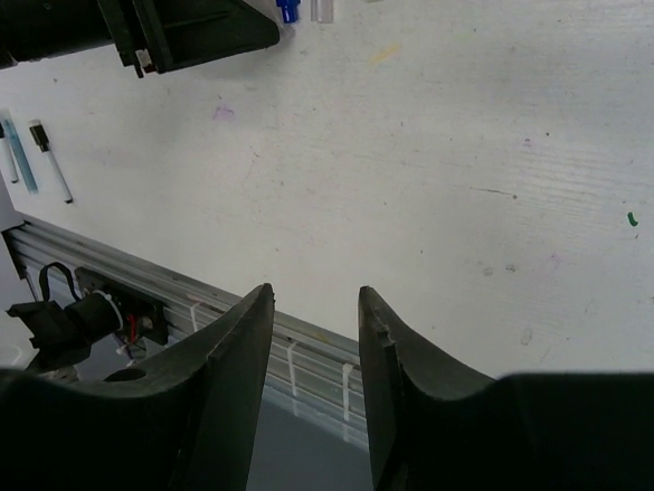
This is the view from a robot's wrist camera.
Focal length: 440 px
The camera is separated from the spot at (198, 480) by seven centimetres.
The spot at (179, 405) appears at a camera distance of six centimetres.
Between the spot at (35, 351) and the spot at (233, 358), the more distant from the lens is the spot at (35, 351).
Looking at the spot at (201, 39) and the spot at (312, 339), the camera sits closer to the spot at (201, 39).
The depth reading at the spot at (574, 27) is twenty-two centimetres.
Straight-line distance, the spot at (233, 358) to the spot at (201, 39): twenty-four centimetres.
